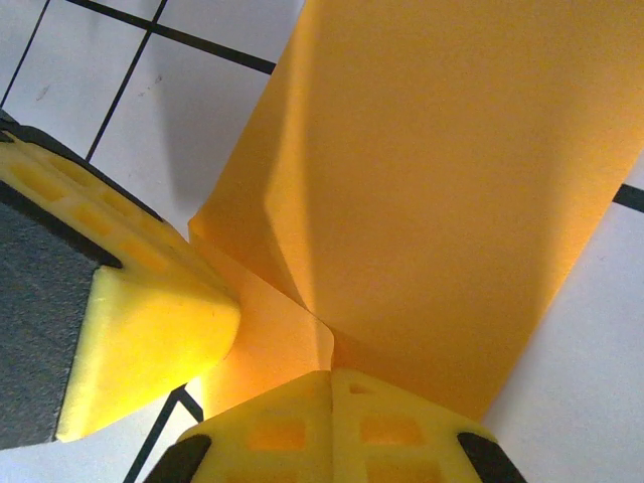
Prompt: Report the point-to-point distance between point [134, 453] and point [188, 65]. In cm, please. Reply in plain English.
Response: The straight-line distance between point [134, 453] and point [188, 65] is 13.4 cm.

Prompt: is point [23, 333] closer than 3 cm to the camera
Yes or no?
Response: No

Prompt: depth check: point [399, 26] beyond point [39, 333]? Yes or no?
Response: Yes

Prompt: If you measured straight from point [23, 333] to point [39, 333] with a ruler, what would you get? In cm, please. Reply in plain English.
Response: Point [39, 333] lies at a distance from point [23, 333] of about 0.2 cm.

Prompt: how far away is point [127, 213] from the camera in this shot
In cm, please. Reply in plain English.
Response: Measured from the camera, point [127, 213] is 9.8 cm away.

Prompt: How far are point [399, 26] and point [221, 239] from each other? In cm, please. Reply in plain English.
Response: Taking depth into account, point [399, 26] and point [221, 239] are 7.9 cm apart.

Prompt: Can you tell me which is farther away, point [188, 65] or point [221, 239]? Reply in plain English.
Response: For point [188, 65] versus point [221, 239], the deeper object is point [188, 65].

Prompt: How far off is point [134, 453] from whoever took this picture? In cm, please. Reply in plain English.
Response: The camera is separated from point [134, 453] by 12.4 cm.

